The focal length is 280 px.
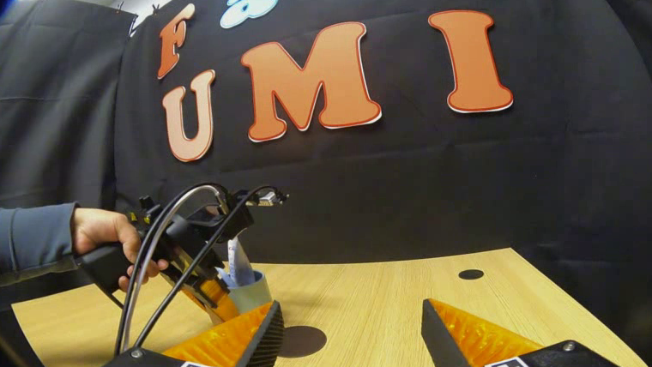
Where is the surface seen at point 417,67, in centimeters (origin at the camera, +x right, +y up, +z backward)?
(19.9, 29.6, -53.8)

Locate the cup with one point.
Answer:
[250, 292]

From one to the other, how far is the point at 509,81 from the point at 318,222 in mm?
608

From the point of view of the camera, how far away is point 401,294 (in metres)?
0.45

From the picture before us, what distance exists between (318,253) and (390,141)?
1.265ft

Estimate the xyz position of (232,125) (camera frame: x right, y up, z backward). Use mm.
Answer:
(-272, 189, -750)

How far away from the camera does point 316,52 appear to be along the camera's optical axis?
2.022 ft

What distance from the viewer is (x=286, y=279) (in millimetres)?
641

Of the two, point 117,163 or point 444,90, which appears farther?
point 117,163

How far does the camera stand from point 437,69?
523 mm

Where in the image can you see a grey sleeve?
(10, 239)

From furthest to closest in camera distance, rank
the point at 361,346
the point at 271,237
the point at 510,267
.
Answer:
1. the point at 271,237
2. the point at 510,267
3. the point at 361,346

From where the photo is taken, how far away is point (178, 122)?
0.85m

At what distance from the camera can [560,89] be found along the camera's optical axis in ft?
1.36

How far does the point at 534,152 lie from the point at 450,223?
0.28 metres

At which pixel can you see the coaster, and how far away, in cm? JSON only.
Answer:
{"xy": [302, 340], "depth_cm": 33.4}

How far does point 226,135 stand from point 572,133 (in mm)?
918

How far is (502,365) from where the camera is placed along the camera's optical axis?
0.191ft

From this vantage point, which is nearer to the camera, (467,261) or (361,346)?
(361,346)

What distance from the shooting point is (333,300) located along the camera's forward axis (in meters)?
0.47
